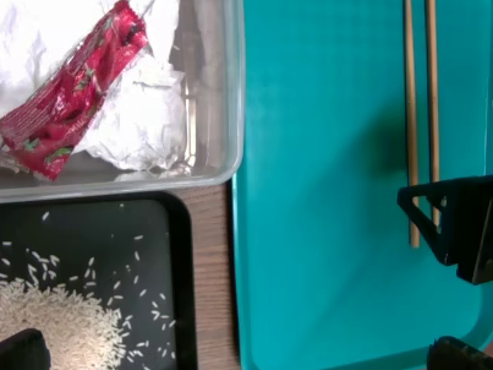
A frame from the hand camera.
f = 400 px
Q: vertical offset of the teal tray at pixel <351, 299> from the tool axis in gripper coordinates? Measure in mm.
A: down by 176 mm
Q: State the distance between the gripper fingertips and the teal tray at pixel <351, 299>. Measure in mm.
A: 316 mm
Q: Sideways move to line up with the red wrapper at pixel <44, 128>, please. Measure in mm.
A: left by 118 mm
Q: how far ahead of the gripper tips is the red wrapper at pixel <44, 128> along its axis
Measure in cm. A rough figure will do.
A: 17 cm
